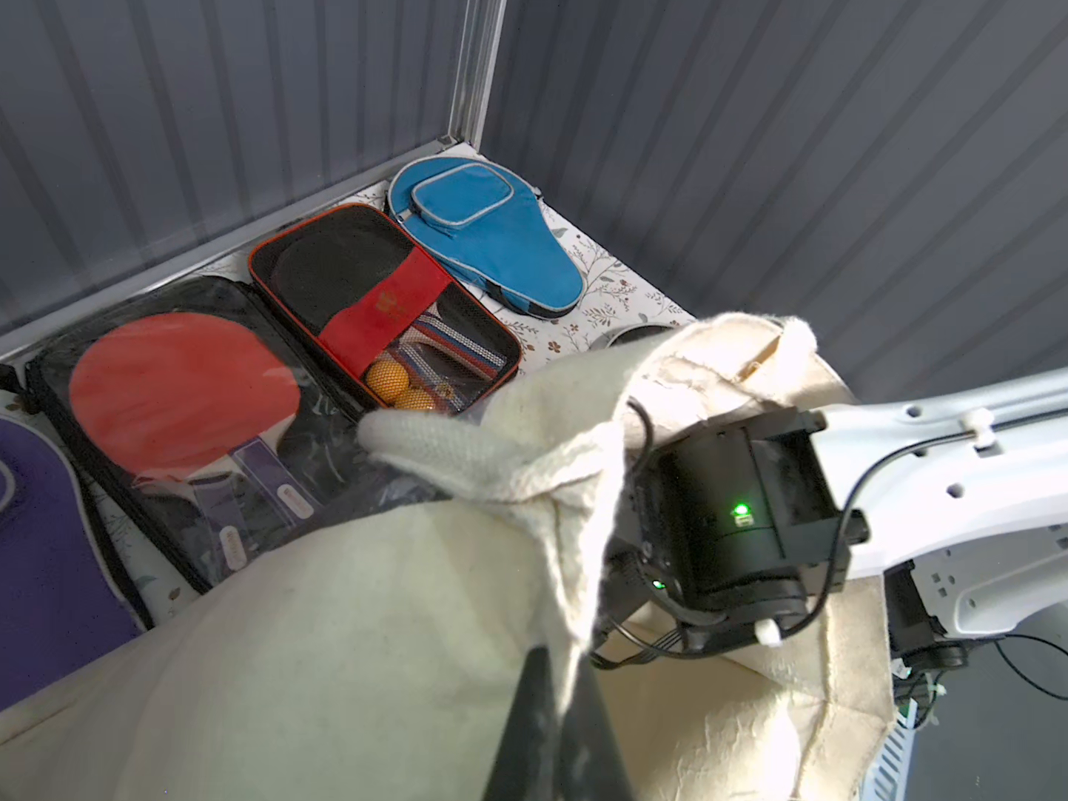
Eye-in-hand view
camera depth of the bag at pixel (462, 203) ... 63.1 centimeters
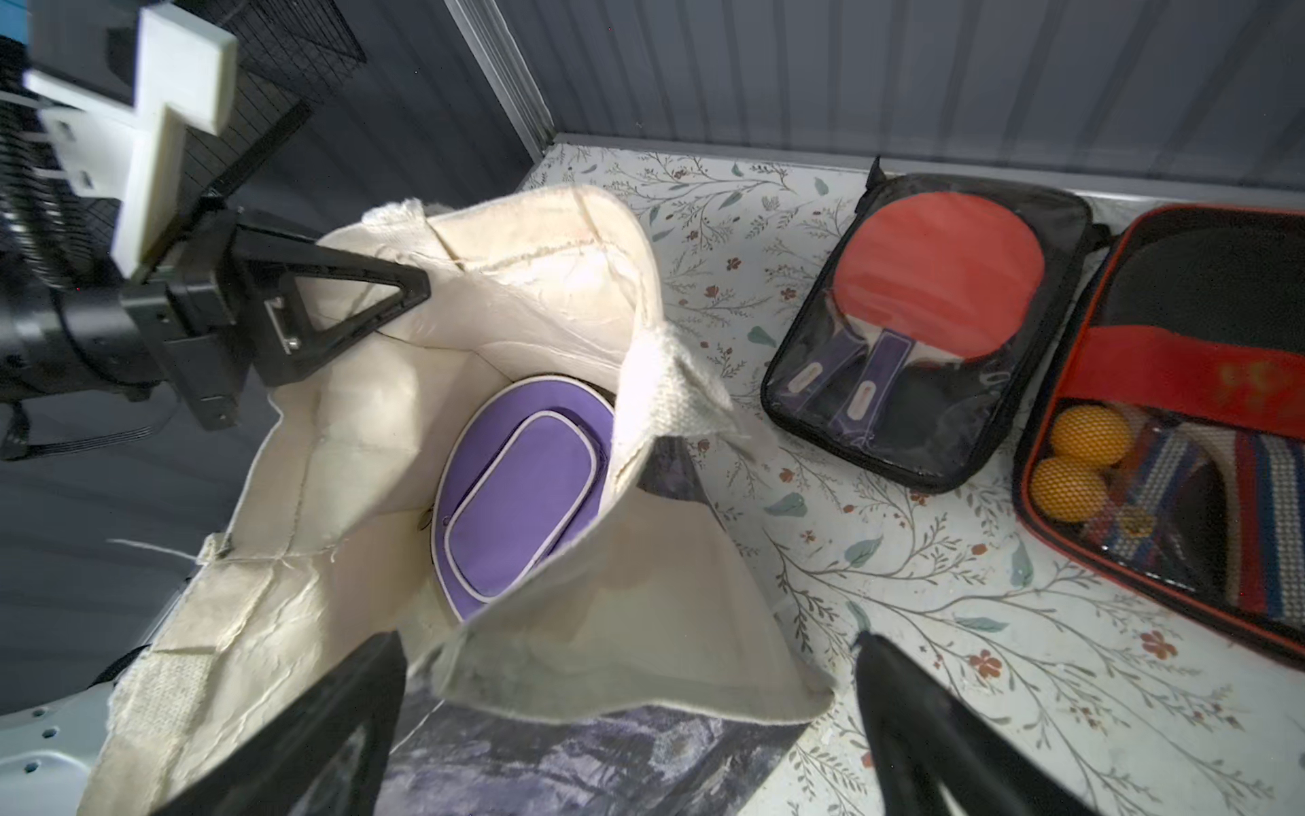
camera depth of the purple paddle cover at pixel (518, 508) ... 33.0 centimeters
